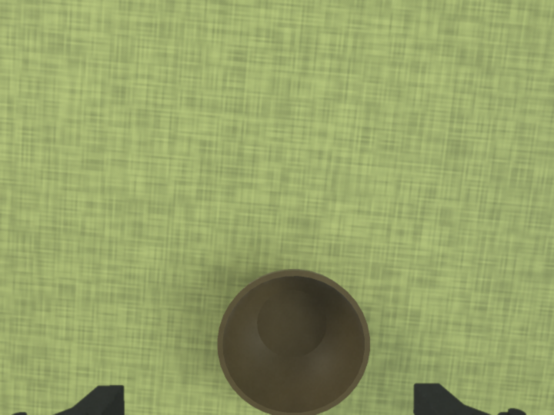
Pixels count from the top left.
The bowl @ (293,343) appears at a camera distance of 25.1 cm.
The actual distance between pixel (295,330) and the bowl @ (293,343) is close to 0.9 cm.
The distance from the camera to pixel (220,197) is 24.8 cm.
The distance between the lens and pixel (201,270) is 25.2 cm.
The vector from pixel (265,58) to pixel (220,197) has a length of 8.8 cm.
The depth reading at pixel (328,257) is 25.1 cm.
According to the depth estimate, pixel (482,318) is 25.3 cm from the camera.
